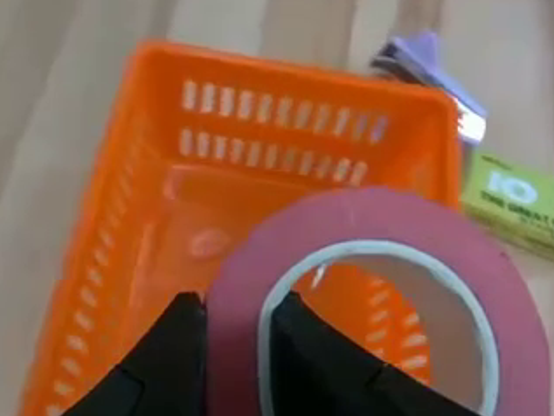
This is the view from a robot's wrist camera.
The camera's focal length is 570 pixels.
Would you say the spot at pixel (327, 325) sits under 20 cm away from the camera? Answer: Yes.
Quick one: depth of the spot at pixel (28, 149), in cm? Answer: It's about 23.0 cm away.
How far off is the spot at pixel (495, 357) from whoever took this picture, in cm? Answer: Somewhere near 10.4 cm.
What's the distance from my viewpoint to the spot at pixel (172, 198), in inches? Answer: About 9.1 in from the camera.
